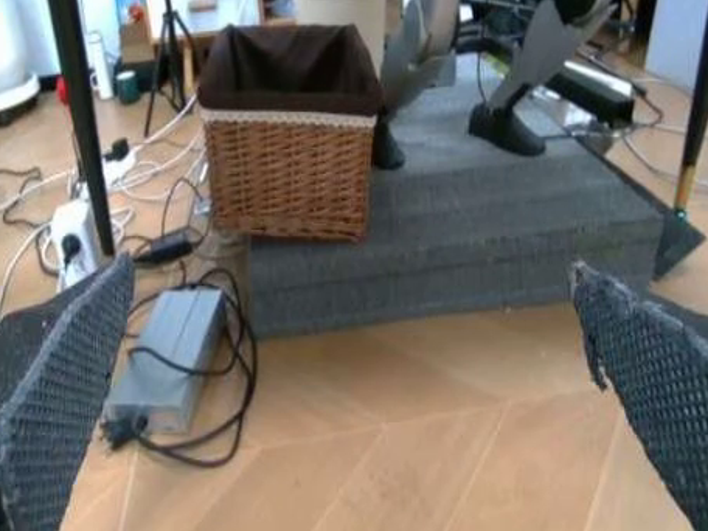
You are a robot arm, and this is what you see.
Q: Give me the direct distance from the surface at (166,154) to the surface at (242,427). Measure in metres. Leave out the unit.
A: 1.085
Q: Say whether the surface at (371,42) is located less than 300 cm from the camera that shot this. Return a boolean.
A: True
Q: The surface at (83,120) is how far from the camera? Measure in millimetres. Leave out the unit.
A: 861
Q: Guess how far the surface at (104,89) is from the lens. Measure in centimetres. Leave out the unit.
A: 219.0
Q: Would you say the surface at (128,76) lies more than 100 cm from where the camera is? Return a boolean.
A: True
